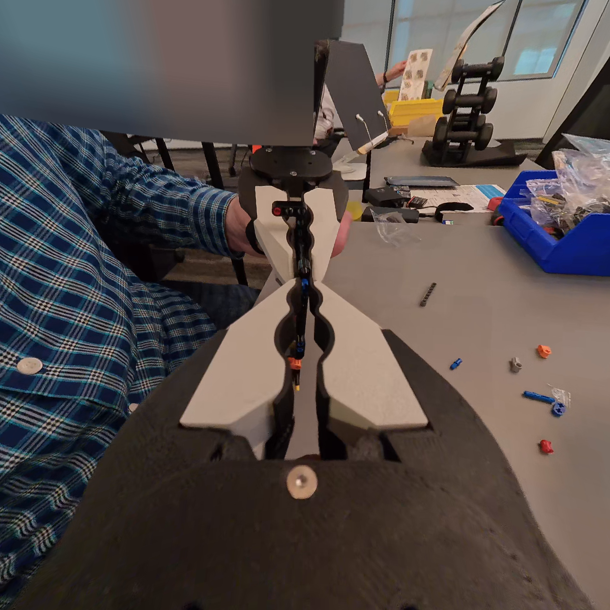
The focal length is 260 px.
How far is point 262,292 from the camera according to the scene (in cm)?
42.1

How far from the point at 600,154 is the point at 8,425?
0.70 metres

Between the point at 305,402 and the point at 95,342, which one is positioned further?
the point at 305,402

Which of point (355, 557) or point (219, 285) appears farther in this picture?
point (219, 285)

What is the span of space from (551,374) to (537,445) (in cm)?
9.6

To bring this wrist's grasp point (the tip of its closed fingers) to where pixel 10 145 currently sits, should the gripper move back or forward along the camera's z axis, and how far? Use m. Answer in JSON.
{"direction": "forward", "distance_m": 0.029}

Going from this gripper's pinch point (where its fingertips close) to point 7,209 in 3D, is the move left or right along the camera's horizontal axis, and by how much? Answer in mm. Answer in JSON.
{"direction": "left", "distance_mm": 197}

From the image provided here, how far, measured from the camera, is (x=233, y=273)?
1.74 metres

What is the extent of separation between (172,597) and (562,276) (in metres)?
0.57

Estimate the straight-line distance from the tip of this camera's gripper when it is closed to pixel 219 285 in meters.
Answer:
0.32

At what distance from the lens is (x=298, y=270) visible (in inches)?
6.54

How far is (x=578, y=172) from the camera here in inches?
15.77

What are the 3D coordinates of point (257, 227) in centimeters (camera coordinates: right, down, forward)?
(-3.4, -5.6, 18.6)

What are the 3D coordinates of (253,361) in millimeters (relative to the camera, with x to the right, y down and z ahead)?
(-16, 18, 81)

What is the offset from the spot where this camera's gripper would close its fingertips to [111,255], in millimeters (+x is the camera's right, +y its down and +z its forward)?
(-183, -32, 89)

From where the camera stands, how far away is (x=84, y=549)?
44 millimetres

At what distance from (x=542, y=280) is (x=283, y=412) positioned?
1.667 feet

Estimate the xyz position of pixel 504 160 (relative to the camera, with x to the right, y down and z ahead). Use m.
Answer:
(0.707, -0.511, 0.904)

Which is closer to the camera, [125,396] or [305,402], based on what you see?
[125,396]

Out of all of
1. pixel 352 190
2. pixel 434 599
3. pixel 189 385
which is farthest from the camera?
pixel 352 190

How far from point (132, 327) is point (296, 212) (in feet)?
0.57

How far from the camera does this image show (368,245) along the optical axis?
51.7 centimetres

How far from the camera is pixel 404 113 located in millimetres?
1472

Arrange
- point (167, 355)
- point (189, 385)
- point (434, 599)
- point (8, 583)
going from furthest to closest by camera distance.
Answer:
point (167, 355), point (8, 583), point (189, 385), point (434, 599)

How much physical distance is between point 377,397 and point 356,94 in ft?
3.40

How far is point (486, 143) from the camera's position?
0.88m

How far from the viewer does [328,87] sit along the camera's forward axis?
69.3 centimetres
